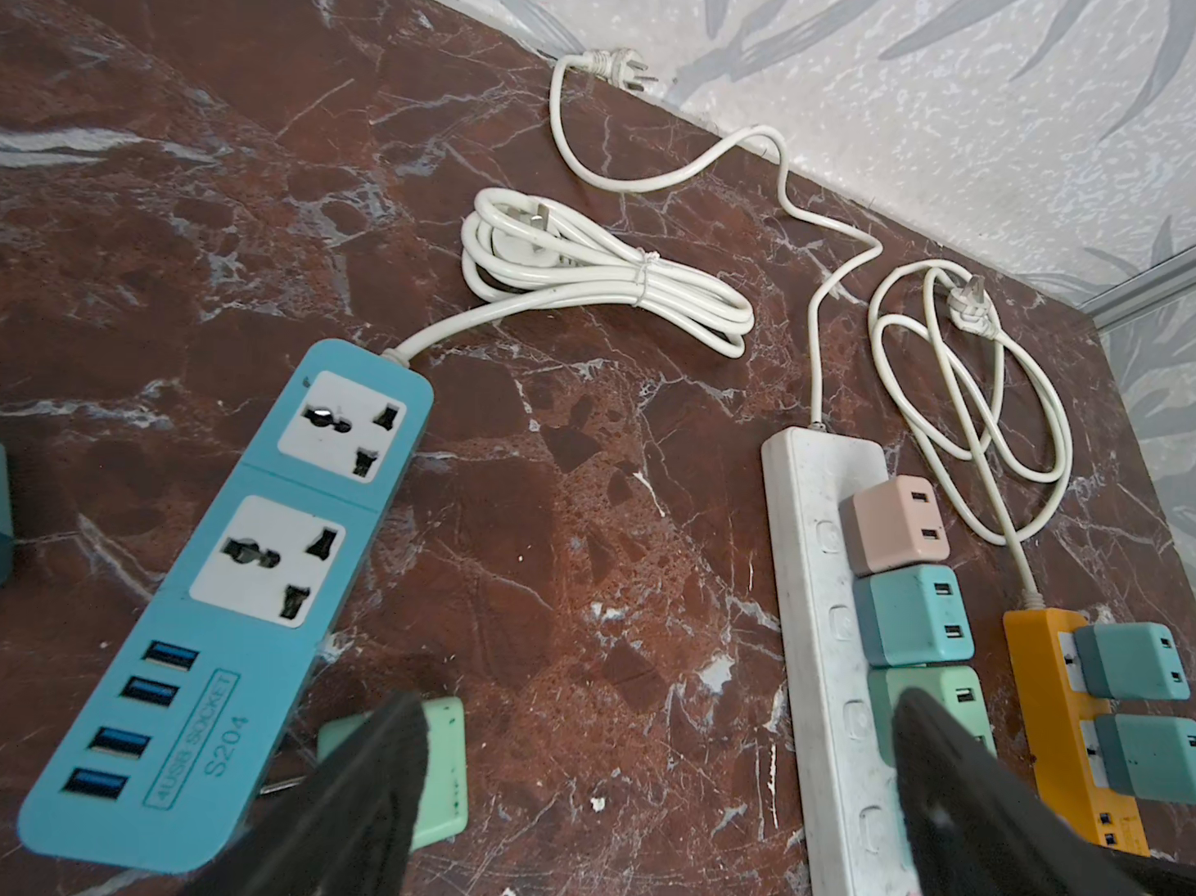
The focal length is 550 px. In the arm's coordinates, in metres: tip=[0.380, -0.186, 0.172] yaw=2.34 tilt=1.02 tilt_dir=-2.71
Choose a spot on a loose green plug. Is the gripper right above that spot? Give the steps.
Loose green plug: at (446, 758)
Spot straight below the gripper: (462, 720)
Error right in the image ≈ -0.010 m
Error up in the image ≈ -0.010 m
Image right, in the arm's axes = (cos(yaw), sin(yaw)) = (cos(2.34), sin(2.34)) = (-0.696, 0.718)
Image up, in the arm's axes = (-sin(yaw), cos(yaw)) = (-0.718, -0.696)
Move = error right × image right + error up × image up = -0.010 × (-0.696, 0.718) + (-0.010) × (-0.718, -0.696) = (0.014, 0.000) m
New position = tip + move = (0.380, -0.186) + (0.014, 0.000) = (0.394, -0.186) m
Length of the move = √(0.014² + 0.000²) = 0.014 m
Lined up (within 0.02 m)? 0.014 < 0.02, so yes
